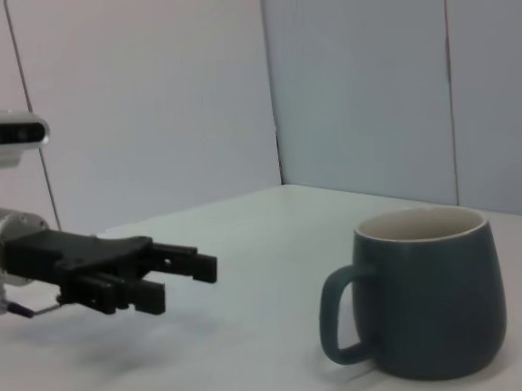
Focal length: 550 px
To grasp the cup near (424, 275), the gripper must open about 11.2 centimeters.
